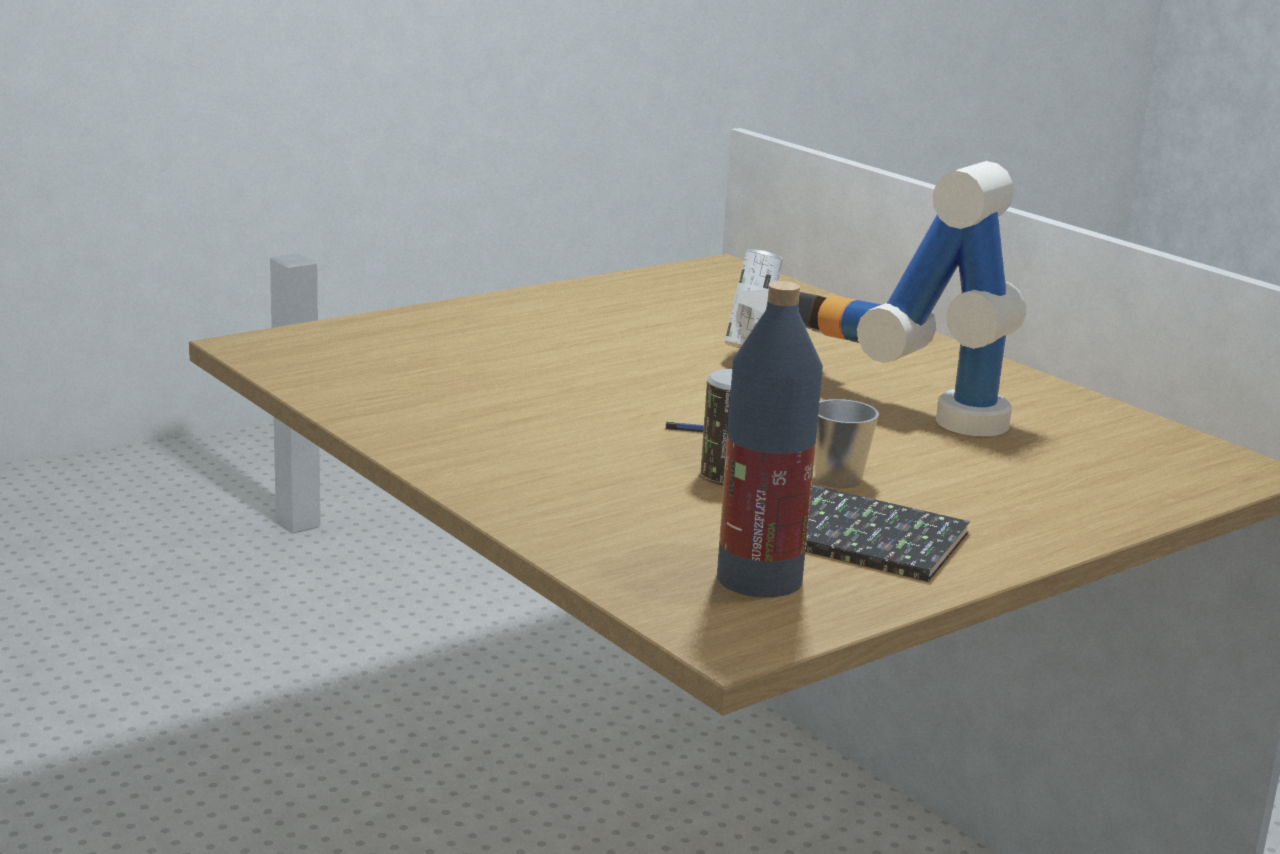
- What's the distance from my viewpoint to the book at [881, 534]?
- 6.3 ft
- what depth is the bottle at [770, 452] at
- 5.7 ft
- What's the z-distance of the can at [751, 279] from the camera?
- 7.9 ft
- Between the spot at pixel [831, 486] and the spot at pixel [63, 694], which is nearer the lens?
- the spot at pixel [831, 486]
